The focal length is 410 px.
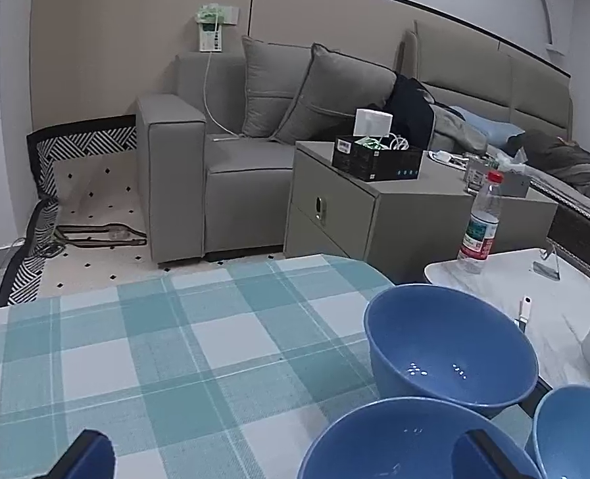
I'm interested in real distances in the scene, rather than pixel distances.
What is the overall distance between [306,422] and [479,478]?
27.2cm

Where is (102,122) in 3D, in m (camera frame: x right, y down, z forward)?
(-0.896, -0.592, 1.714)

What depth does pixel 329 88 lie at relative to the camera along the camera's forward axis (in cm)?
150.0

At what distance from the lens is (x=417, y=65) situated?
81.68 inches

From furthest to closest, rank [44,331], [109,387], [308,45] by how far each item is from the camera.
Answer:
[308,45], [44,331], [109,387]

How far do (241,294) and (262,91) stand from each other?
1.381 m

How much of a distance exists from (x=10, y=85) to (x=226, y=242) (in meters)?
1.078

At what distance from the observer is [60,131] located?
1.632 m

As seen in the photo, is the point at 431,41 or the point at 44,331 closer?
the point at 44,331

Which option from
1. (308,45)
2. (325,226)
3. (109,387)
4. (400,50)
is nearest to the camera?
(109,387)

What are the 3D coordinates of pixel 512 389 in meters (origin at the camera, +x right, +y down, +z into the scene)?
(0.197, 0.126, 0.304)

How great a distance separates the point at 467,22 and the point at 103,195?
2.423 metres

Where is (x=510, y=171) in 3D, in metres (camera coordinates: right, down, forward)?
(0.561, -0.202, 0.950)

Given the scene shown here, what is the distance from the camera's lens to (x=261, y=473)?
279mm

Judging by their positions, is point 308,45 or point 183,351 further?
point 308,45

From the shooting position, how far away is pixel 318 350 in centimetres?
42.4

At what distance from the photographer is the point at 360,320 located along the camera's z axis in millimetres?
481

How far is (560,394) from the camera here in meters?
0.274

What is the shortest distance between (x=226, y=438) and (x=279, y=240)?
1208 mm

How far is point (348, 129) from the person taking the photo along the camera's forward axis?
1.630 m

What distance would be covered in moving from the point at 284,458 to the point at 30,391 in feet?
0.843
